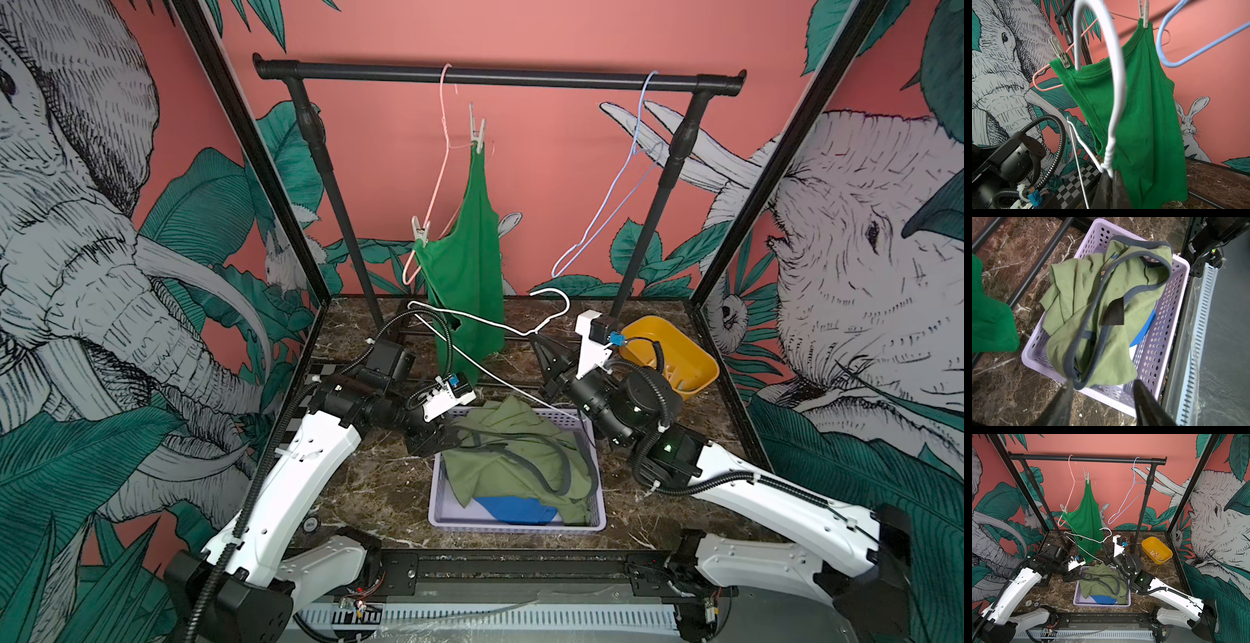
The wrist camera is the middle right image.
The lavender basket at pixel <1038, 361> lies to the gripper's left.
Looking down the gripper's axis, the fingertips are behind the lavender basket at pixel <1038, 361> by 0.094 m.
